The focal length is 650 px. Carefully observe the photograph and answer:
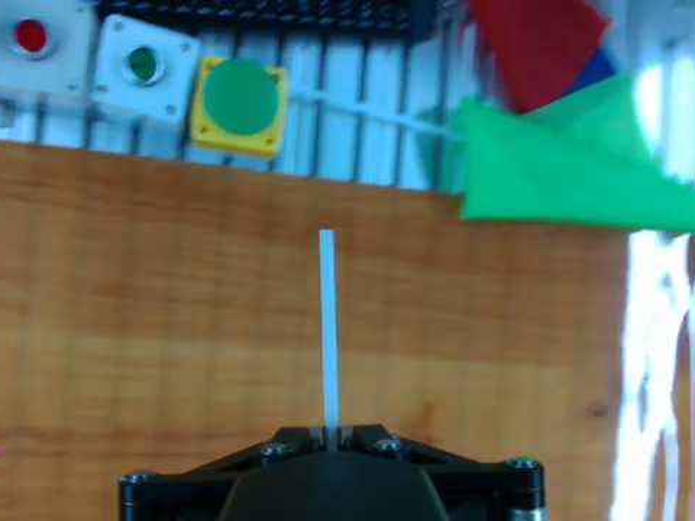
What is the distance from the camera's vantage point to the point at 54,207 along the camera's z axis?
0.57 m

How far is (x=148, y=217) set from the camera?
0.58m

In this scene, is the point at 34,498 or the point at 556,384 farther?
the point at 556,384

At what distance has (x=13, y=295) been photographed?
1.843 feet

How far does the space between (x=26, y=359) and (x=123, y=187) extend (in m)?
0.17

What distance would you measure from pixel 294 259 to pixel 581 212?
27.9 centimetres

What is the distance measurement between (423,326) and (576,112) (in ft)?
0.85

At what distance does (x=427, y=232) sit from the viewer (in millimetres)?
633

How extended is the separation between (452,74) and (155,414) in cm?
42.5

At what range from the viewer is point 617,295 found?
2.200 feet

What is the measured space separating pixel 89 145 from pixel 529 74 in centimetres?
41.5

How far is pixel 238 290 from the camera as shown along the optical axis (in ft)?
1.96

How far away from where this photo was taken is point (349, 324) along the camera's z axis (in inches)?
24.33

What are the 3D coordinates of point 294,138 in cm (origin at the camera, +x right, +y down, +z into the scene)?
(-4.9, -11.4, 61.1)

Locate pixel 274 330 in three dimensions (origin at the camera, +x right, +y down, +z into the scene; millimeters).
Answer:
(-68, 65, 605)

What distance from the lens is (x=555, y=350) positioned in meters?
0.66

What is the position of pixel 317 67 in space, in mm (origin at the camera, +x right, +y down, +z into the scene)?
(-28, -181, 617)

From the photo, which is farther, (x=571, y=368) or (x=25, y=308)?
(x=571, y=368)

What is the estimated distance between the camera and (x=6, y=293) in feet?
1.84

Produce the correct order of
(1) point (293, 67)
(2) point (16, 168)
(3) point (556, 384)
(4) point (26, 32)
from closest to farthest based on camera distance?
1. (4) point (26, 32)
2. (2) point (16, 168)
3. (1) point (293, 67)
4. (3) point (556, 384)

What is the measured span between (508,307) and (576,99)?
0.21 m

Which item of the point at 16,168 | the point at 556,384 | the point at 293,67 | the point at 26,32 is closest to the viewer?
the point at 26,32

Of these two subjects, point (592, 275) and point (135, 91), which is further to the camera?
point (592, 275)
